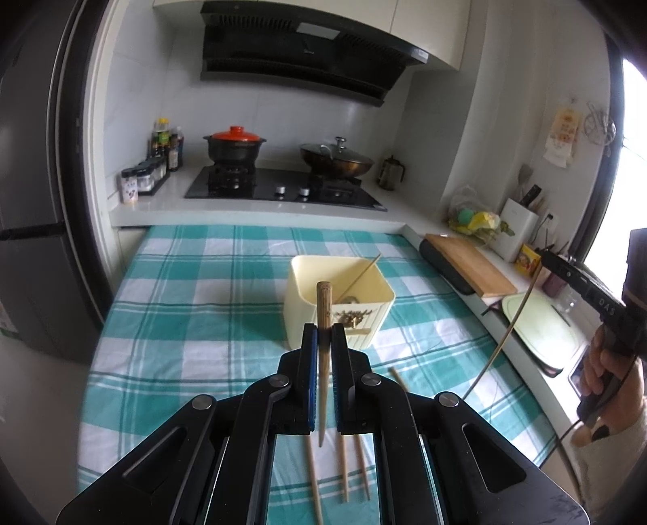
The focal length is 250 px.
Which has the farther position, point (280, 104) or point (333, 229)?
point (280, 104)

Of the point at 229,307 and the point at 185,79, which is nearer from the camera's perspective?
the point at 229,307

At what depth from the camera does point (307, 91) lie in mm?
1009

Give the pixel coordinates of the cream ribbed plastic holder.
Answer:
(359,311)

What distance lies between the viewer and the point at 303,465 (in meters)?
0.258

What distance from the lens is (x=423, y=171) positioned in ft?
3.569

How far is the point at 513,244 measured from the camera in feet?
2.708

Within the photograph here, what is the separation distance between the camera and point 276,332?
44.9cm

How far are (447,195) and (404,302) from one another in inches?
26.23

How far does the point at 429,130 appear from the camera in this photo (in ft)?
3.305

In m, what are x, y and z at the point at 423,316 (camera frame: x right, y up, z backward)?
(0.248, -0.119, -0.566)

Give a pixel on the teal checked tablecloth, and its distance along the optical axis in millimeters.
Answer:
(194,306), 448 millimeters

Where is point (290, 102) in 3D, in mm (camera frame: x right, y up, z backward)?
(-153, 808, -1024)

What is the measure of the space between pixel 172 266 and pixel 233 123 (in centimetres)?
84.9

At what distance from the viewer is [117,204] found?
1.955ft

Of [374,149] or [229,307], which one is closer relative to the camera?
[229,307]

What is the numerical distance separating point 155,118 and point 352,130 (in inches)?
39.28

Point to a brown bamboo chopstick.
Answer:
[324,323]

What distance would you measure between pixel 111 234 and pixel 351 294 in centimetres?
74.9

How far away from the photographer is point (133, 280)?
1.495 ft
